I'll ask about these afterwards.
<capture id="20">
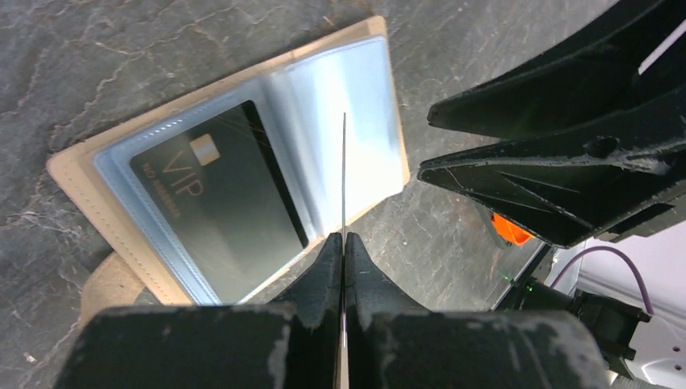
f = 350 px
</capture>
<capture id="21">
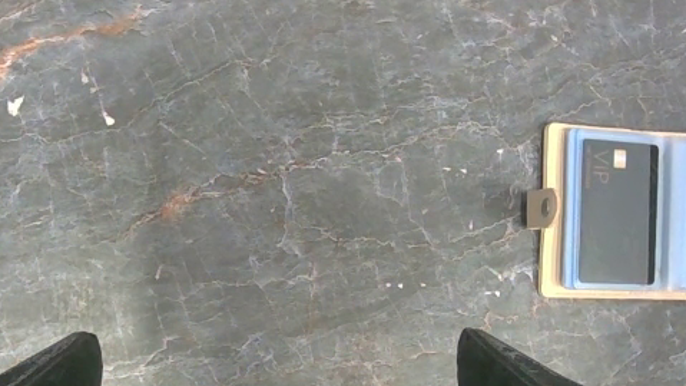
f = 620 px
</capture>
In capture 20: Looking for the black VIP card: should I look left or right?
left

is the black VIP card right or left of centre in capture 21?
right

